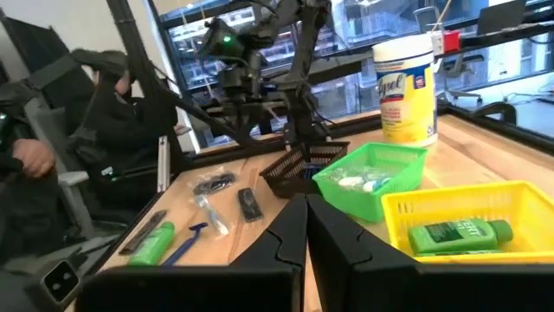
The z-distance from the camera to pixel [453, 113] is 2.3 feet.
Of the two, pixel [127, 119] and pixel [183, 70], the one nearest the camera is pixel [127, 119].
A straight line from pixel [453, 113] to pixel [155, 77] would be 2.5 feet long.
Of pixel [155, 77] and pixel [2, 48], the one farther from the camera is pixel [2, 48].
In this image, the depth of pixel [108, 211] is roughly 4.7 feet.
